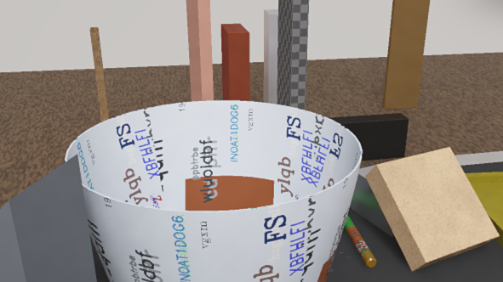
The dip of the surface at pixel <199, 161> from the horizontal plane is 79°.
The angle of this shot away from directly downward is 69°.
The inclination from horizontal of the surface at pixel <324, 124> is 83°.
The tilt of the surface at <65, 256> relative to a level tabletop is 90°.
